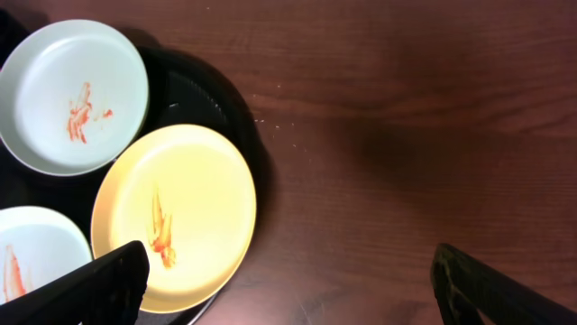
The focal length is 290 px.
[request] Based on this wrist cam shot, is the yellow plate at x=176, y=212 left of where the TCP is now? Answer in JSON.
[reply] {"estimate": true}
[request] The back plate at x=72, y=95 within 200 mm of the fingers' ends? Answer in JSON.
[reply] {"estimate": false}
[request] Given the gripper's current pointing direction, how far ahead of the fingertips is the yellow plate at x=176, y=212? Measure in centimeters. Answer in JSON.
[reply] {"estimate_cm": 18.4}
